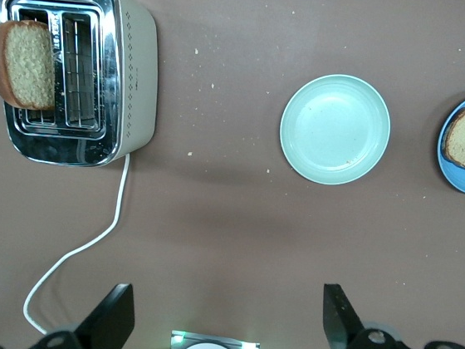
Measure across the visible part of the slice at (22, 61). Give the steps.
Physical span ~ 10.0 cm
Opposite edges: (22, 21), (22, 107)
Apparent span = 107 - 21 = 86 px
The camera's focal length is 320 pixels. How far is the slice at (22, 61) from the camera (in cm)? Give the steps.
Depth = focal length * physical span / apparent span = 320 * 10.0 / 86 = 37.2 cm
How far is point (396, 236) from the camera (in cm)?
64.3
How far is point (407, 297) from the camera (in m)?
0.675
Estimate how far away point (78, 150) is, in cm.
42.4
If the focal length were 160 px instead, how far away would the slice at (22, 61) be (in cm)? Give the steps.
Depth = focal length * physical span / apparent span = 160 * 10.0 / 86 = 18.6 cm
